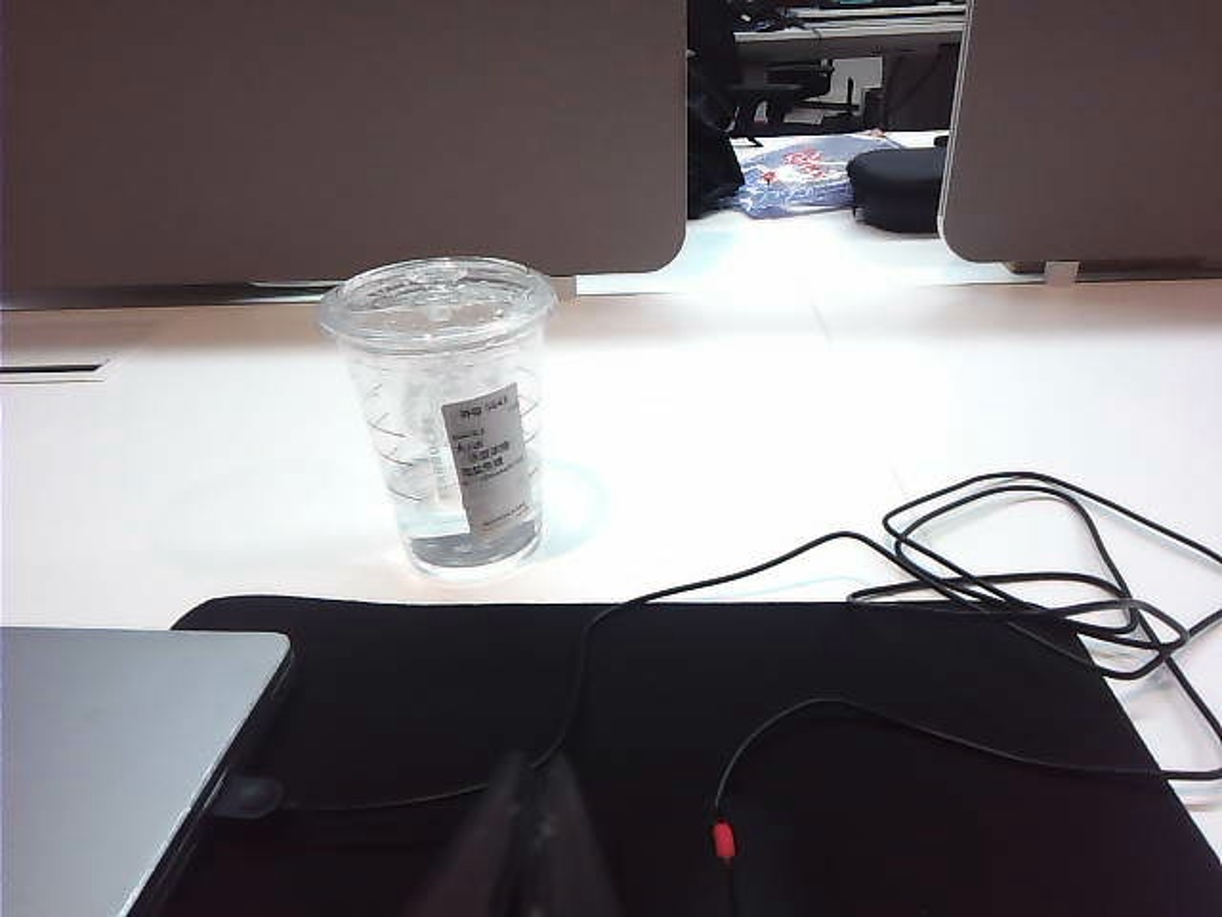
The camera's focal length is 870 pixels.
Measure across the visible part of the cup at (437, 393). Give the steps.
Real size ≈ 13.7 cm
Endpoints: (437, 258), (437, 574)
Size in pixels = 574 - 258 = 316 px
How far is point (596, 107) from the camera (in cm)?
63.5
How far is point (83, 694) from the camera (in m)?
0.296
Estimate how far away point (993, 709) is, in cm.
29.8
